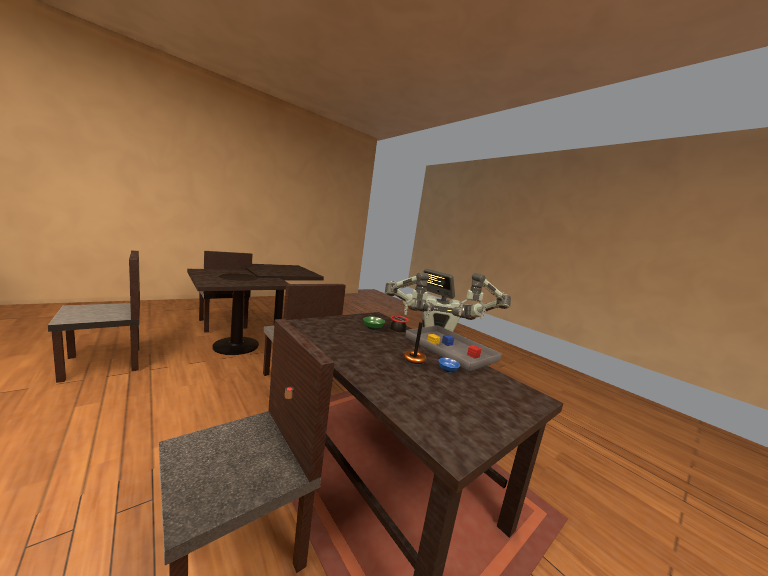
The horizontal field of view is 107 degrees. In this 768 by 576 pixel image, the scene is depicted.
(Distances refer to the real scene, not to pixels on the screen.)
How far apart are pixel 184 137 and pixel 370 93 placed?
8.444 feet

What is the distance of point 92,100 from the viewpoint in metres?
3.260

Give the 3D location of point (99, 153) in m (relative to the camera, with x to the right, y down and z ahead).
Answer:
(-3.385, -1.600, 3.392)

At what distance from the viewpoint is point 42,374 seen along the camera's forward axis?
2.140 m

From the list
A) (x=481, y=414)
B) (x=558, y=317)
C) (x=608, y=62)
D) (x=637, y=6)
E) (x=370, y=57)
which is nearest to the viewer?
(x=481, y=414)

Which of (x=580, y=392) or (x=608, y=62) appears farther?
(x=580, y=392)

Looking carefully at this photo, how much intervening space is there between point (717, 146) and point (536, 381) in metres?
3.797

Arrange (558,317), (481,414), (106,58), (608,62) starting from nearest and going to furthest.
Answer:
(481,414), (608,62), (106,58), (558,317)

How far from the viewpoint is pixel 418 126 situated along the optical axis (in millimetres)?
4748

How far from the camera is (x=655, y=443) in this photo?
237.9 centimetres

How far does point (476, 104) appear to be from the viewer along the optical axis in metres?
3.720

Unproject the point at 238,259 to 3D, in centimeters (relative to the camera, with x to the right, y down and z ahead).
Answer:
(-166.5, -32.6, 326.2)

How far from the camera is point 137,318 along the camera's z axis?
2262 millimetres

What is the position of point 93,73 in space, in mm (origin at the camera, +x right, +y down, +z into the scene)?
(-3280, -2422, 3218)

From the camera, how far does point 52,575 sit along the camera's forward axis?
105.0cm

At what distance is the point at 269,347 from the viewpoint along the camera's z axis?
2504mm

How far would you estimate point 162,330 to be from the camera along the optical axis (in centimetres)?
314.1

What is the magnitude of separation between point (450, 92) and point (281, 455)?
13.377 feet

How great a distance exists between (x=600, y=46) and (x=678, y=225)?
2873 mm

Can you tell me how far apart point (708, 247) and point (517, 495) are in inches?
176.27

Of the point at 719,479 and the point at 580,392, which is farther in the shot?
the point at 580,392

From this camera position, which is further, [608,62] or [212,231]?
[212,231]

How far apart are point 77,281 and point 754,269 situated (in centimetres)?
821.0
